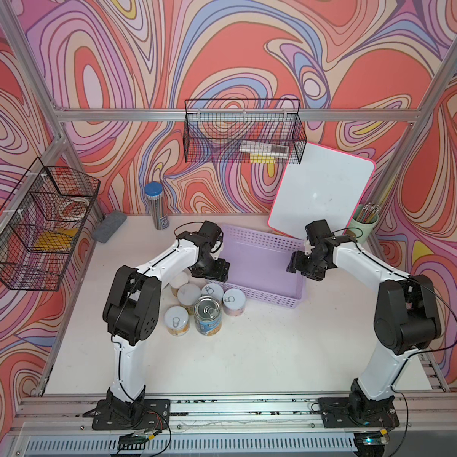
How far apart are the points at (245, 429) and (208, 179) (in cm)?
85.5
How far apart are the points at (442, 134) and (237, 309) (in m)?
0.82
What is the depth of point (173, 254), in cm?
63.4
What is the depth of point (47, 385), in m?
0.81
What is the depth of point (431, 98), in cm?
86.0
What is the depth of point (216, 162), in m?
1.07
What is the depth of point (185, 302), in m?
0.88
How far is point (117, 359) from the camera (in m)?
0.59
